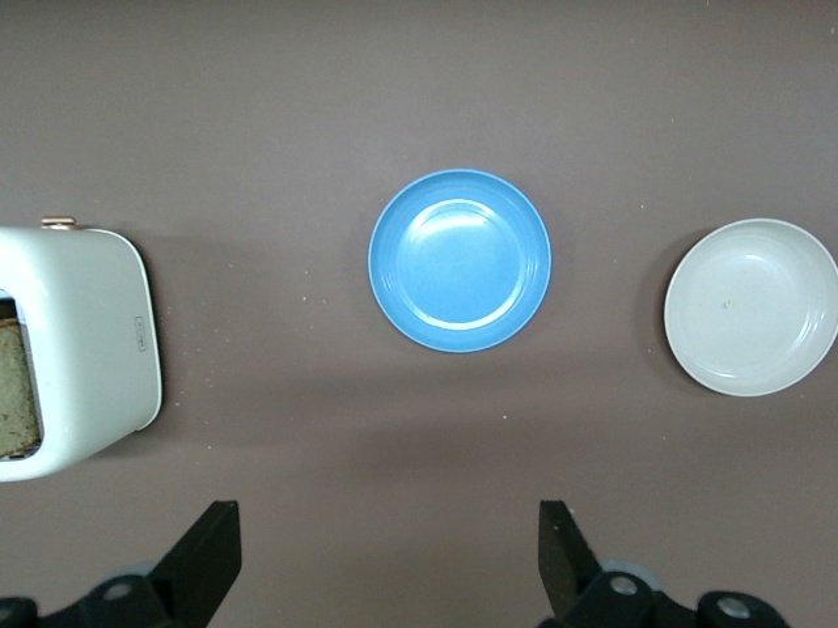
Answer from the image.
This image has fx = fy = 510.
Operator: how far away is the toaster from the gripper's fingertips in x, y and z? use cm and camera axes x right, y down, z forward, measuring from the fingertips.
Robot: (-30.3, -9.6, 28.7)
